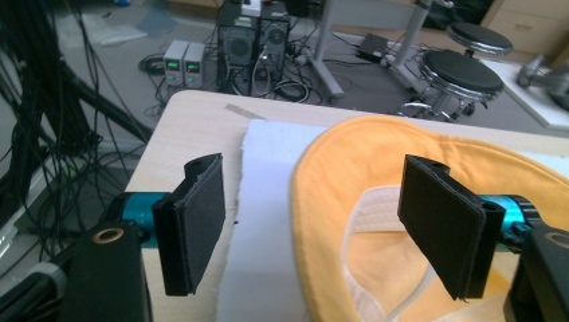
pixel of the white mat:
(269, 201)
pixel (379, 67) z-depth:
2.05 meters
